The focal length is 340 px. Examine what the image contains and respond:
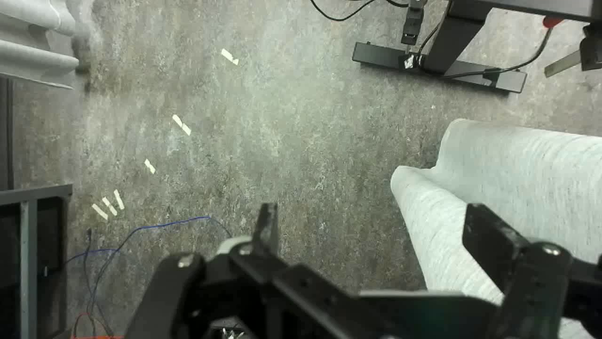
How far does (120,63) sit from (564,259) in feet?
6.295

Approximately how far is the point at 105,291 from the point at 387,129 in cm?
167.1

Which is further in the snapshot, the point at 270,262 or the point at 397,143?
the point at 397,143

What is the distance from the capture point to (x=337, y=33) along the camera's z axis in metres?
1.403

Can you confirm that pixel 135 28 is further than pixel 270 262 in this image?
Yes

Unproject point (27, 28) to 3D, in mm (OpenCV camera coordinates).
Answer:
(-1205, -626, 1520)

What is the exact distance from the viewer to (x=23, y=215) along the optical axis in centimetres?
169.3

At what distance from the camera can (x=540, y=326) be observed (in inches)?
2.93

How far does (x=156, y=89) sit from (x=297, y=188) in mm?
825

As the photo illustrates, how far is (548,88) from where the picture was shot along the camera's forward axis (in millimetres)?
1235

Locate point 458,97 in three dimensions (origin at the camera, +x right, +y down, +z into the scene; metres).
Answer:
(0.593, -0.277, 1.308)

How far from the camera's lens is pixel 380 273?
1.432 meters

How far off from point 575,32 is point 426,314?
1535 millimetres

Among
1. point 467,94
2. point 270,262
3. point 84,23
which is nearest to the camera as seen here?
point 270,262

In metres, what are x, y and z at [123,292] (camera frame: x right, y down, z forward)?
(-0.931, 0.637, 1.807)

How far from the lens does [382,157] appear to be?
1.391 meters

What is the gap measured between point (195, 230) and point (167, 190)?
23.9cm

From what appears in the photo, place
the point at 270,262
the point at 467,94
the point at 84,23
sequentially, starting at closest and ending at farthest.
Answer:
the point at 270,262 < the point at 467,94 < the point at 84,23

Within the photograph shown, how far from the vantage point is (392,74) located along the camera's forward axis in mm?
1364

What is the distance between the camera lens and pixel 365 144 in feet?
4.610

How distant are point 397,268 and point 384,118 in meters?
0.612

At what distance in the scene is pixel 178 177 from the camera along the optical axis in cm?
165.0

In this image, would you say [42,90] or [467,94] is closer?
[467,94]
